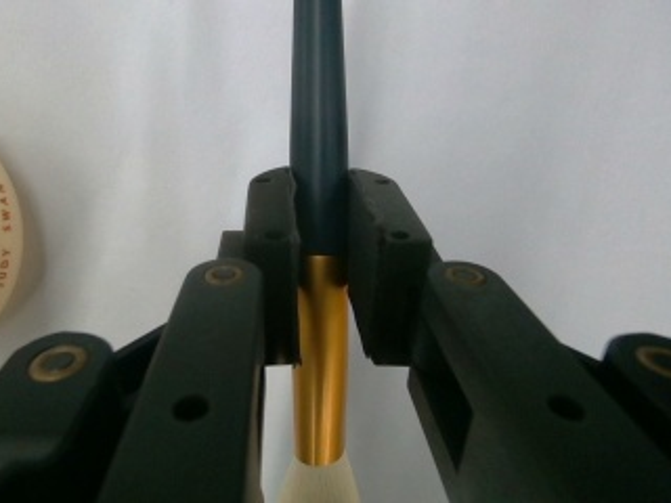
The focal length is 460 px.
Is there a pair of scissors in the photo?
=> No, there are no scissors in view.
I'd like to know the distance between the spot at (596, 145) and the brush @ (317, 158). I need it in mm.
=> 132 millimeters
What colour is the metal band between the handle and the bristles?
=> Shiny gold
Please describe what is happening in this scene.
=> A black two-fingered gripper is positioned around a brush with a dark teal handle, a gold metal band and pale bristles. Behind it is a plain whitish surface that looks like cloth. Part of a round cream object with reddish lettering shows at the left edge.
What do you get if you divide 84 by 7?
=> Dividing 84 by 7 gives 12.
Checking: how far is the brush @ (317, 158) from my camera right now, in mm?
=> 111 millimeters
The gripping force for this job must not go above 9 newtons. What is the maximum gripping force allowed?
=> 9 newtons
